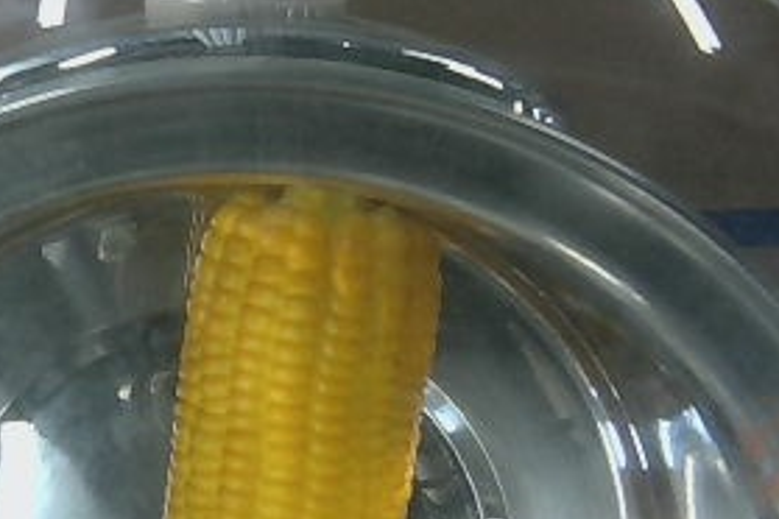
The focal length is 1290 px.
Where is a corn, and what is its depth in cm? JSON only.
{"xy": [311, 313], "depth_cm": 23.5}
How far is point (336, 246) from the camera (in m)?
0.232
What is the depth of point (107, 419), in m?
0.293
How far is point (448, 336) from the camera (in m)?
0.277
